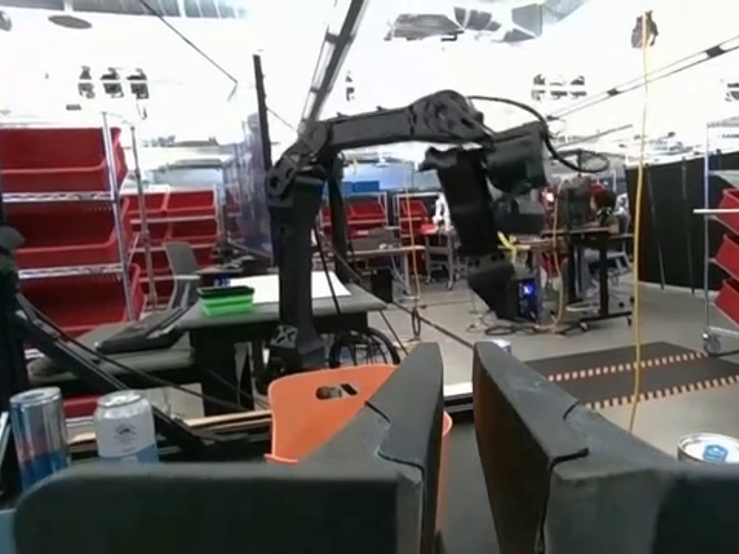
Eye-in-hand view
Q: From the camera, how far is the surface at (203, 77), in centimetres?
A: The range from the camera to the surface at (203, 77) is 466.5 cm.
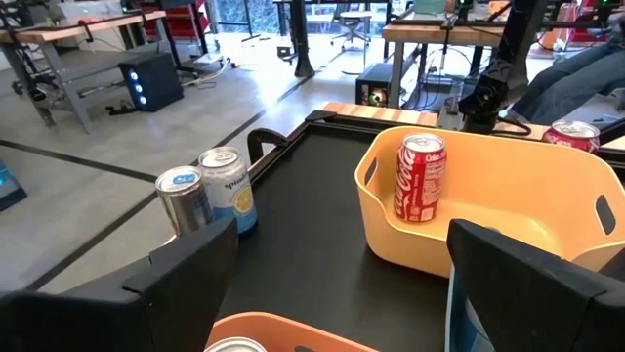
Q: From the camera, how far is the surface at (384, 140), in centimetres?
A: The range from the camera to the surface at (384, 140) is 45.8 cm.
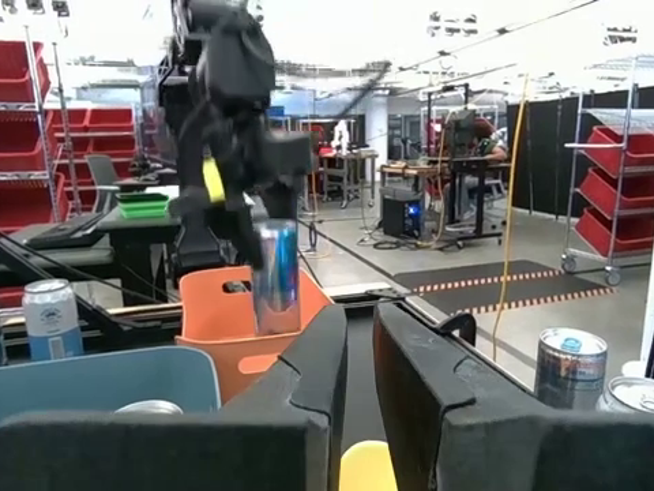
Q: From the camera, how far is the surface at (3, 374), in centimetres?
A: The range from the camera to the surface at (3, 374) is 37.4 cm.
